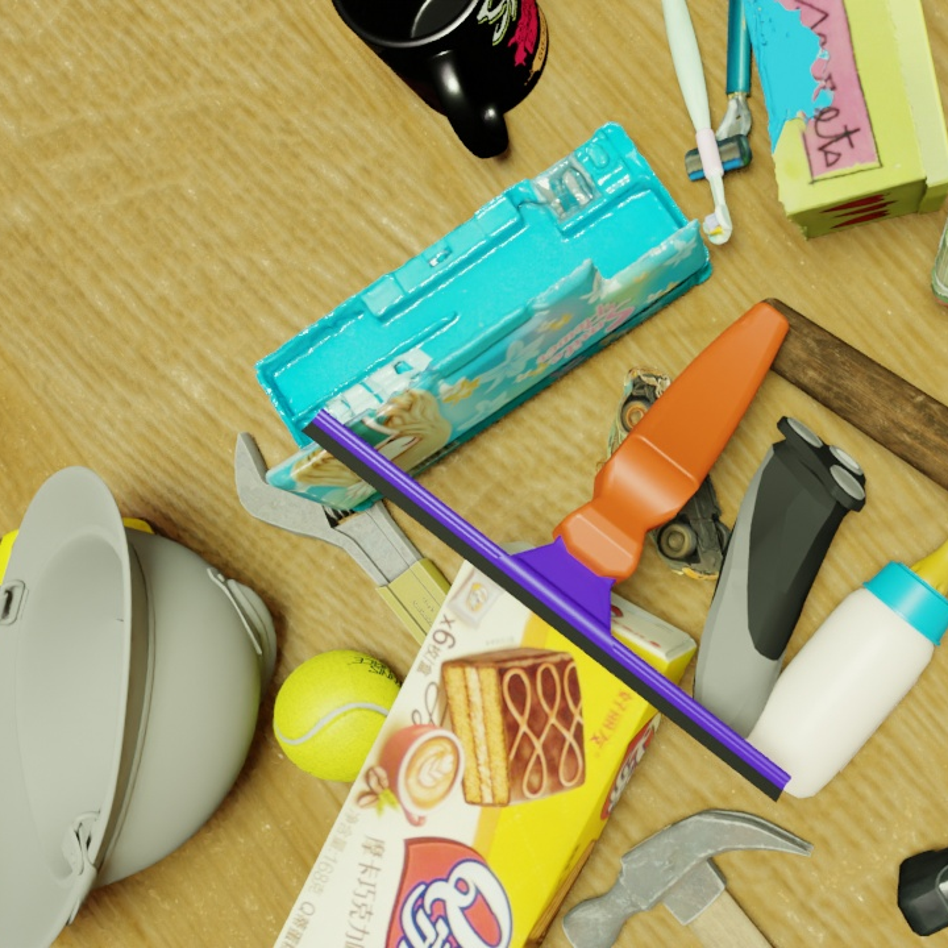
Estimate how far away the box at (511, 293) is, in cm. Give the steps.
Edge pixels: (266, 477), (675, 201)
True size parallel to the image plane ≈ 23.5 cm
Apparent size = sqrt((675 - 266)^2 + (477 - 201)^2) = 493 px
Focal length ≈ 1210 px
Distance = focal length * true size / apparent size = 1210 * 23.5 / 493 = 57.7 cm
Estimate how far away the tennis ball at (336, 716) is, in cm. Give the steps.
Edge pixels: (361, 652), (302, 770)
True size parallel to the image plane ≈ 6.7 cm
Apparent size = sqrt((361 - 302)^2 + (770 - 652)^2) = 132 px
Distance = focal length * true size / apparent size = 1210 * 6.7 / 132 = 61.4 cm
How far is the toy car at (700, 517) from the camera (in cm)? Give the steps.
Edge pixels: (628, 372), (712, 580)
True size parallel to the image plane ≈ 11.2 cm
Apparent size = sqrt((712 - 628)^2 + (580 - 372)^2) = 224 px
Distance = focal length * true size / apparent size = 1210 * 11.2 / 224 = 60.5 cm
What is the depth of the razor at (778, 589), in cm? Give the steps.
Edge pixels: (831, 444), (704, 705)
True size parallel to the image plane ≈ 13.7 cm
Apparent size = sqrt((831 - 704)^2 + (705 - 444)^2) = 290 px
Distance = focal length * true size / apparent size = 1210 * 13.7 / 290 = 57.2 cm
